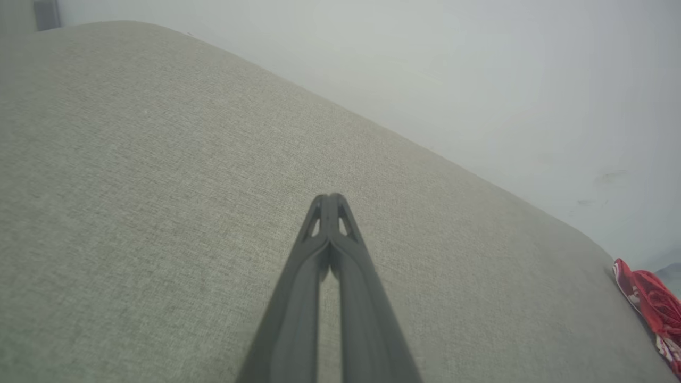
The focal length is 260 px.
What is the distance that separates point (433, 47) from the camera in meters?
0.543

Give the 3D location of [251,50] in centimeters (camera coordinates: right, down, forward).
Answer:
(-20.5, -30.6, 59.1)

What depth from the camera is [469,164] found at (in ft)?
2.275

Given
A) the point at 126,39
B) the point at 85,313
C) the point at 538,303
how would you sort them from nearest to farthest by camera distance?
the point at 85,313 < the point at 538,303 < the point at 126,39

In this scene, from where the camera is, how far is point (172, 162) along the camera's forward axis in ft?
0.694

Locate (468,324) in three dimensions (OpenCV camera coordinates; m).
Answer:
(0.116, 0.129, 0.230)

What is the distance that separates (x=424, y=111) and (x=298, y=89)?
0.334 m

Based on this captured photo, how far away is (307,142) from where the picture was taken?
313mm

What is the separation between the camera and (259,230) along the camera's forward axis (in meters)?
0.204

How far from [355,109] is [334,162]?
37.3cm

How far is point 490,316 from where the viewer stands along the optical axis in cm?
24.5

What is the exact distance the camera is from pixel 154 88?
0.267 meters

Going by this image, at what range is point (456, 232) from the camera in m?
0.312

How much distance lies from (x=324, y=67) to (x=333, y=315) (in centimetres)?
54.9

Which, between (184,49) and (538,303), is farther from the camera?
(184,49)

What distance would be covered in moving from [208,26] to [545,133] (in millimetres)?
836

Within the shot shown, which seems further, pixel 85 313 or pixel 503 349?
pixel 503 349

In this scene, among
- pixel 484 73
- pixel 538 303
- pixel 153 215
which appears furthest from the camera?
pixel 484 73

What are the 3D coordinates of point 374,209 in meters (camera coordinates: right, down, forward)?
(0.037, 0.028, 0.276)

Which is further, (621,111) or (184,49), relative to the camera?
(621,111)

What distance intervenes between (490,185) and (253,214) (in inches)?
17.86

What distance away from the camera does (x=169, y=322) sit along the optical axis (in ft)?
0.475

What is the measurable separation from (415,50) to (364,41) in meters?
0.112
